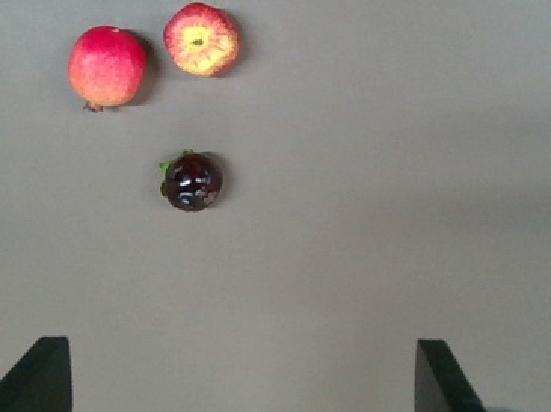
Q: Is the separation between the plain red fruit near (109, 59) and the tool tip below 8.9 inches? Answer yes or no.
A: no
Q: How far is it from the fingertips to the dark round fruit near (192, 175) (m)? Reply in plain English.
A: The Euclidean distance from the gripper fingertips to the dark round fruit near (192, 175) is 0.433 metres.
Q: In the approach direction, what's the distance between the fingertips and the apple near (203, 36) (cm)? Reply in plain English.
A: Depth-wise, along the approach, the apple near (203, 36) lies in front of the fingers by 39.8 centimetres.
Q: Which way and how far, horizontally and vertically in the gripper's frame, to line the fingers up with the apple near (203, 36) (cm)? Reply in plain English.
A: The in-plane displacement from the gripper axis to the apple near (203, 36) amounts to 6.2 centimetres left and 13.2 centimetres up.
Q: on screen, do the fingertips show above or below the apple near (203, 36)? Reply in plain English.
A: In the picture, the fingertips are below the apple near (203, 36).
